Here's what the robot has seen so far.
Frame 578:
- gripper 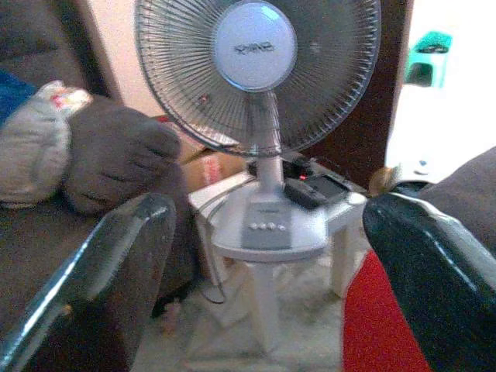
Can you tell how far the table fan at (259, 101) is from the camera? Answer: 48.6cm
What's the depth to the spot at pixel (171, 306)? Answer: 92.5cm
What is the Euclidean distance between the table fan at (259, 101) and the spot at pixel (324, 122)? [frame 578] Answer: 11.2cm
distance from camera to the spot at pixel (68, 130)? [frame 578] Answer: 76.7cm
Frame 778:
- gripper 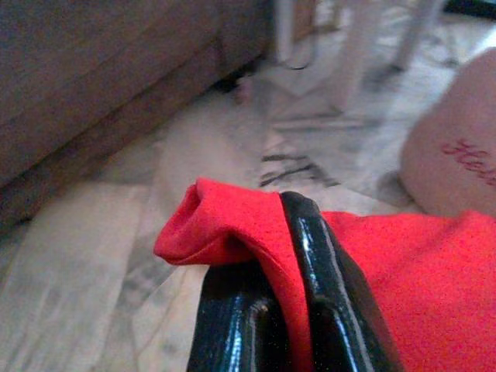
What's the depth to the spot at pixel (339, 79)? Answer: 83.7cm
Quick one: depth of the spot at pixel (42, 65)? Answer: 52.4cm
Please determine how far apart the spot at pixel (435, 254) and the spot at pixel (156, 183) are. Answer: 79.8cm
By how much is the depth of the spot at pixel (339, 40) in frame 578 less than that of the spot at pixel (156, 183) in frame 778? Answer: 38.4cm
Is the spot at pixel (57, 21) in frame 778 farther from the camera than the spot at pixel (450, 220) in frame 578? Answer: yes
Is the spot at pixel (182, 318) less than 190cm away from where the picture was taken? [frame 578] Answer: yes
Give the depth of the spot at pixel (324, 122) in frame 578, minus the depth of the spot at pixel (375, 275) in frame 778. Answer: 40.7cm
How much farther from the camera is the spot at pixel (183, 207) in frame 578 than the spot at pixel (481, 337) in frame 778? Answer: 74.9cm
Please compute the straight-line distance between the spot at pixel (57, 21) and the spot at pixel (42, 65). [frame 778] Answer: 7.7cm
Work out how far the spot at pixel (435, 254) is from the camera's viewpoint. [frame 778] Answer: 10.6cm
